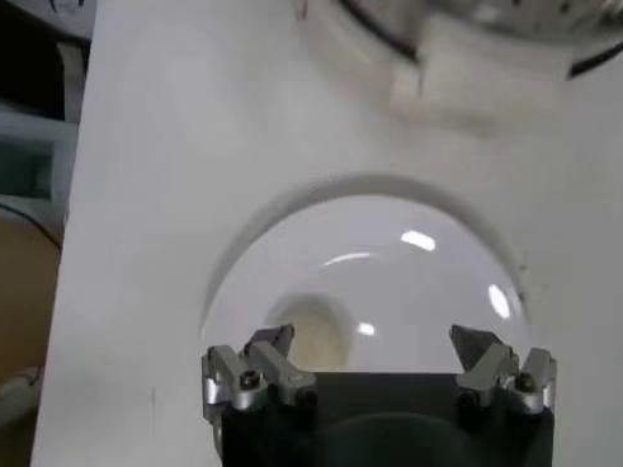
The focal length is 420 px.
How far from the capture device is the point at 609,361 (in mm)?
406

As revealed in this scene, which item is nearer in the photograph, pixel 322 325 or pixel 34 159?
pixel 322 325

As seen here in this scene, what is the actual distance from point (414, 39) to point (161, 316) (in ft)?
1.037

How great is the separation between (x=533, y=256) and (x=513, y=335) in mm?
82

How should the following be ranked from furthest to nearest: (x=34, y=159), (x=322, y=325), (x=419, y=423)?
(x=34, y=159), (x=322, y=325), (x=419, y=423)

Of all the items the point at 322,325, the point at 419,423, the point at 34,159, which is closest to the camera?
the point at 419,423

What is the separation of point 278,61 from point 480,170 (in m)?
0.223

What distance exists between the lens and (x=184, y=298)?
1.303 feet

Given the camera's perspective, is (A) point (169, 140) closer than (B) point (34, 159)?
Yes

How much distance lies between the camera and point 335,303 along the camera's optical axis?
39.7 centimetres

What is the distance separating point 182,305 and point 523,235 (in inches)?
13.39

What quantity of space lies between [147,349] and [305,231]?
18.1 centimetres

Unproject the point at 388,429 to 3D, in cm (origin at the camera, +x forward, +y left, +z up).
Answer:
(12.9, -2.5, -6.2)

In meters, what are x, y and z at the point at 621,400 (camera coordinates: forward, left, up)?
(0.407, -0.329, -0.178)

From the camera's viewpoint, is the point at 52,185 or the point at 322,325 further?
the point at 52,185

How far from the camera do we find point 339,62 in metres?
0.373

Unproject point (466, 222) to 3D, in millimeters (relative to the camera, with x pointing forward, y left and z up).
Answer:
(401, -155, 11)

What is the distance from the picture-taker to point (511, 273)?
0.401m

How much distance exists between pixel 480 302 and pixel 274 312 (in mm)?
201

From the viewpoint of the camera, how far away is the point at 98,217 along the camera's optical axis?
0.397 meters

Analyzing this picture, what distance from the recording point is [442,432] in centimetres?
12.7

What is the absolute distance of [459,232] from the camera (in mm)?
389

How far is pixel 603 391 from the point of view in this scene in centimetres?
40.5
